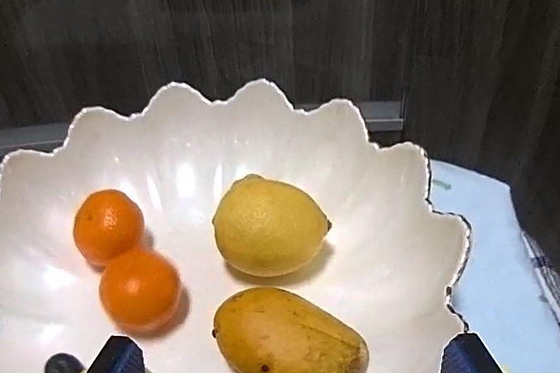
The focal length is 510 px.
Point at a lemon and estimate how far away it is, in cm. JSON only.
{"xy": [273, 228], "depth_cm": 26.6}
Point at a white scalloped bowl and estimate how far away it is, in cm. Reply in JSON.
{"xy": [16, 302], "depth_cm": 26.9}
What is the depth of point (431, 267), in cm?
24.2
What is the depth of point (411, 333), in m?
0.231
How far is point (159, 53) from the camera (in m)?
0.487
